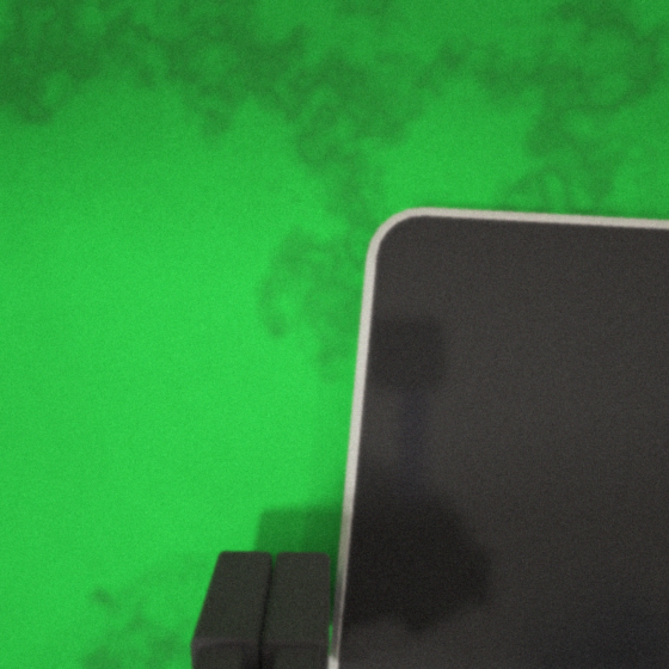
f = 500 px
Prompt: From this vantage point, how far off is the point at (79, 655), in millimeters?
Response: 115 mm

Prompt: Give me the range from the camera to the phone at (508, 447). Measure in millimeters.
Response: 96 mm

Prompt: Please report the distance between the lens and the point at (324, 146). Measure in millimeters.
Response: 112 mm

Prompt: What's the camera's distance to the point at (577, 348), in millimeters?
Response: 95 mm

Prompt: Checking: how far is the point at (318, 430) from my camera right now, in millimeters?
Response: 109 mm

Prompt: If I'm looking through this camera, how far away is the point at (271, 99), in millimeters?
Response: 114 mm

Prompt: the point at (534, 348) further from lens than the point at (216, 23)
Answer yes or no.
Response: No

